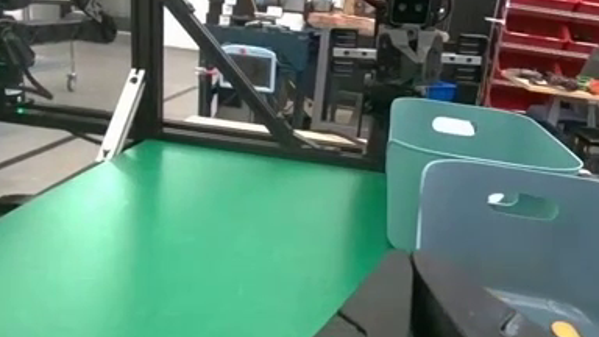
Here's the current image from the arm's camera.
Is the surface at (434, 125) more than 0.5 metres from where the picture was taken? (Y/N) Y
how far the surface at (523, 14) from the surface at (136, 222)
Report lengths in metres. approx 3.702 metres
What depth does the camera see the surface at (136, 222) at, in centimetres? Depth: 52.2 centimetres.
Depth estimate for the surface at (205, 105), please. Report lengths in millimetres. I'd say 2884 millimetres.
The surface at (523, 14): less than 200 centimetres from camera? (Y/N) N
